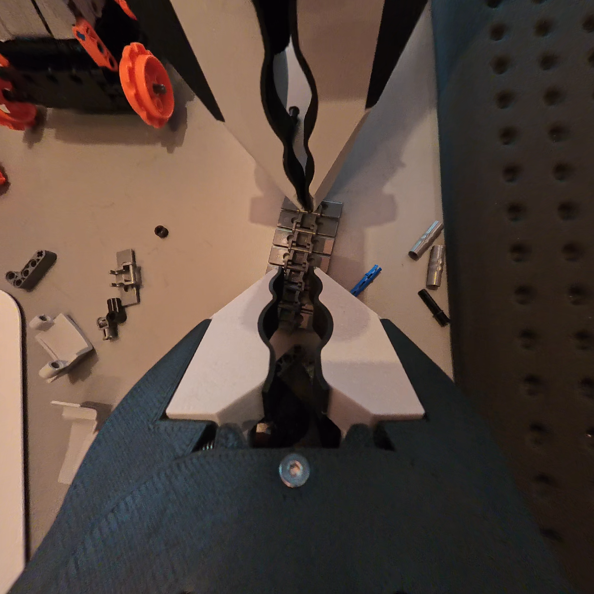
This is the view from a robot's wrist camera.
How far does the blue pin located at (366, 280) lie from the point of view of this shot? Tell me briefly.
Looks like 14.8 cm.
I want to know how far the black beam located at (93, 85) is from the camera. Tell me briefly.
Close to 15.6 cm.
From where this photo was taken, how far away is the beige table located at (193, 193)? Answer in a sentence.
The camera is 17.3 cm from the beige table located at (193, 193).
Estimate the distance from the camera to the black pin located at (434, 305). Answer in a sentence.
I'd estimate 14.2 cm.
